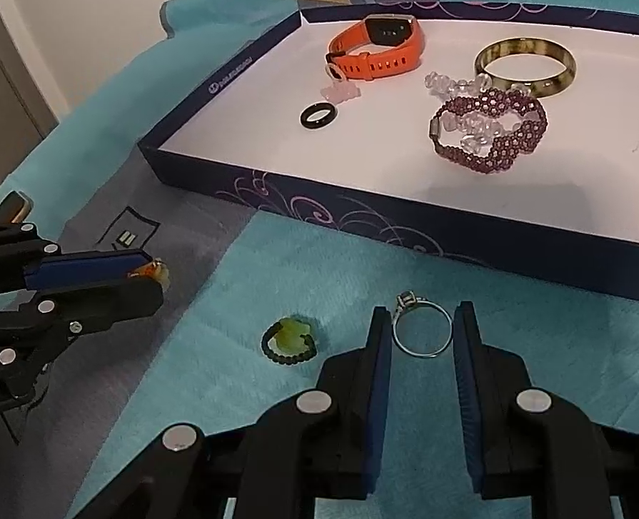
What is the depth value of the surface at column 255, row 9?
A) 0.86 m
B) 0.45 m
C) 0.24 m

B)

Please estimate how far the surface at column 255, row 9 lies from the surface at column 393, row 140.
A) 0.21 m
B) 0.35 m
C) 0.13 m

B)

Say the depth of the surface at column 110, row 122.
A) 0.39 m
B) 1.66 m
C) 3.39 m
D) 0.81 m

A)

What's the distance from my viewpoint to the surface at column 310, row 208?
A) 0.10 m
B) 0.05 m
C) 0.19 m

C)

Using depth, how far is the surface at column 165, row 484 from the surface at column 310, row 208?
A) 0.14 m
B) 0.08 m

A)

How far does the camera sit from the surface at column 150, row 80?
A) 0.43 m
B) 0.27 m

A)

